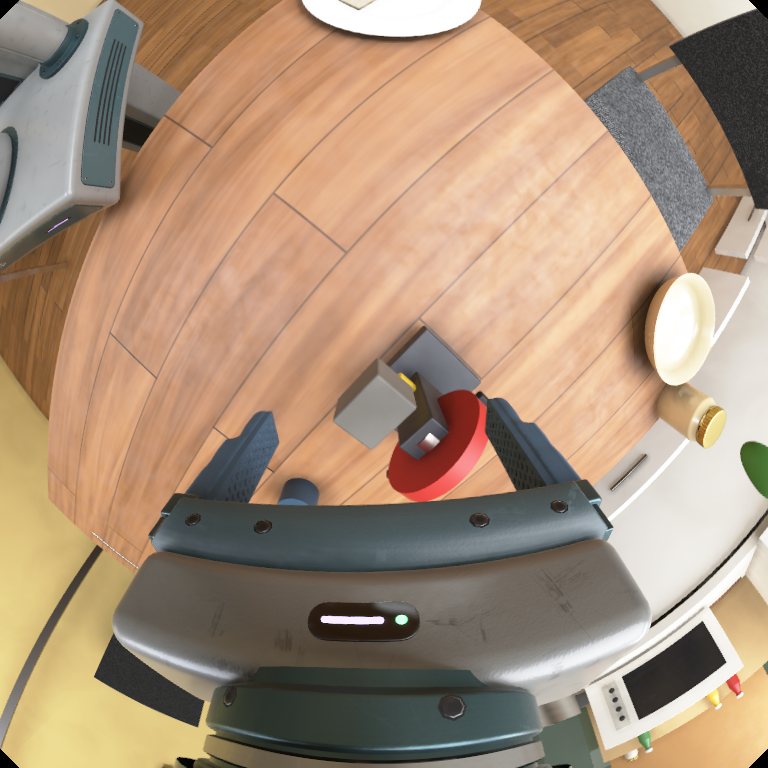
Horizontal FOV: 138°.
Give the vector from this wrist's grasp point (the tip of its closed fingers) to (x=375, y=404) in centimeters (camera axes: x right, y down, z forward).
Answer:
(-0.3, -0.7, 3.8)

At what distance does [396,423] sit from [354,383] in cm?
4.3

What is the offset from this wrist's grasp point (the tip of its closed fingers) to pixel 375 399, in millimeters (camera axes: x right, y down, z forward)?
(-3, -10, 37)

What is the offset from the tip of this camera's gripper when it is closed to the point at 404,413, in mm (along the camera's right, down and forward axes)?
(15, -1, 41)

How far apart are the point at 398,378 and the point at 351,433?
0.164ft

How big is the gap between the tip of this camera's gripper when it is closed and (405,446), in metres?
0.085

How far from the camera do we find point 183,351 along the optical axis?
361 mm

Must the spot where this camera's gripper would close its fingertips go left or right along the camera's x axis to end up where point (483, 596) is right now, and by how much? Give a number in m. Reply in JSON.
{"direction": "right", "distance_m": 0.020}

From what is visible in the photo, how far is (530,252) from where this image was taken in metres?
0.326

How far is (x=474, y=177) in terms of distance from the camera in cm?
29.3

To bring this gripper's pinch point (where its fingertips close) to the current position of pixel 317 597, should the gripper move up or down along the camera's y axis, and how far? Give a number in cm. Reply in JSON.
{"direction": "down", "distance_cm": 1.9}

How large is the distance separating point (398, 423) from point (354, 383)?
0.044 meters

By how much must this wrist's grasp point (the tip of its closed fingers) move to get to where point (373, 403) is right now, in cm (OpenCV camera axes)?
(-0.4, -0.8, 3.8)

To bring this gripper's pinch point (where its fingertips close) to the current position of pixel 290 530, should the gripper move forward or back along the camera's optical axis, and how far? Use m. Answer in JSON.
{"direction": "back", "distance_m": 0.097}

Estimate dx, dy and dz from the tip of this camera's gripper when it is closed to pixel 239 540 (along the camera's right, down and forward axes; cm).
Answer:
(-3.1, 1.6, -10.1)

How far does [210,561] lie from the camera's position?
5.6 cm

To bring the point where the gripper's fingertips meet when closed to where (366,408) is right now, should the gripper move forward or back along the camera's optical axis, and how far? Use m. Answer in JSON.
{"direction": "forward", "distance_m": 0.039}

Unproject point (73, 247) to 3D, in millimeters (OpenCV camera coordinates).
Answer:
(-1453, -639, 885)

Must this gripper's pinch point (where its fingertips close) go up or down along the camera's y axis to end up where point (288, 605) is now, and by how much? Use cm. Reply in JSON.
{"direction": "down", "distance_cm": 2.0}

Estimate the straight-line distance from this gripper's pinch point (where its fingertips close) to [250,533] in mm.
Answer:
103
